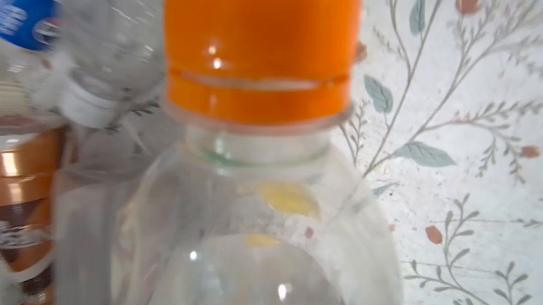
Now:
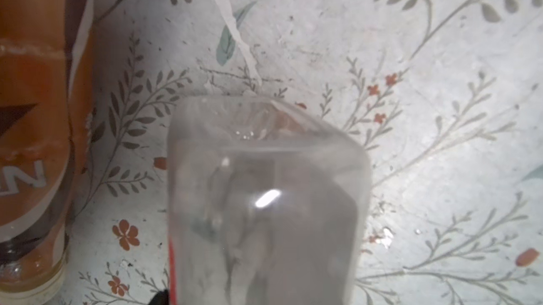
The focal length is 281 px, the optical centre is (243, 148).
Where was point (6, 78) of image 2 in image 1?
[33, 189]
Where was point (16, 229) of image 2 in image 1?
[39, 269]
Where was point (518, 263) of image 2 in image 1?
[308, 238]
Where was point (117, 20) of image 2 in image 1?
[88, 148]
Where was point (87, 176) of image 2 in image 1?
hidden
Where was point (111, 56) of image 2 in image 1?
[87, 166]
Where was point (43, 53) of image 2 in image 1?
[47, 175]
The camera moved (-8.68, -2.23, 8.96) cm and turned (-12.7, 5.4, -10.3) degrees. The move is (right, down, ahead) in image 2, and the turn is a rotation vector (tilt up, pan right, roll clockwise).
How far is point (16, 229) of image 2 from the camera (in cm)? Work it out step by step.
In image 1: (39, 269)
Lens distortion: small, but non-square pixels can throw off triangulation
Depth ≈ 10.9 cm
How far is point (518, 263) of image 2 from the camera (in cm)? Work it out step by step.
In image 1: (308, 238)
Lens distortion: small, but non-square pixels can throw off triangulation
Depth ≈ 10.7 cm
